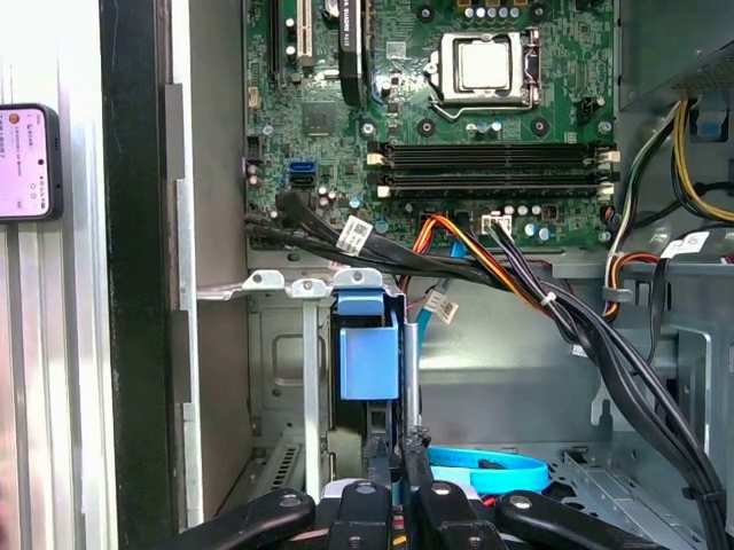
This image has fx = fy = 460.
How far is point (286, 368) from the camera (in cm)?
32.1
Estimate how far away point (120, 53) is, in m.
0.144
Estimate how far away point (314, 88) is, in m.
0.300
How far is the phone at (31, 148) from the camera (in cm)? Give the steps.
Actual span: about 7.9 cm
Edge pixels: (31, 103), (31, 220)
Span in the image = 220 - 103 = 117 px
Distance = focal length * actual span / span in the image = 460 * 7.9 / 117 = 31.1 cm
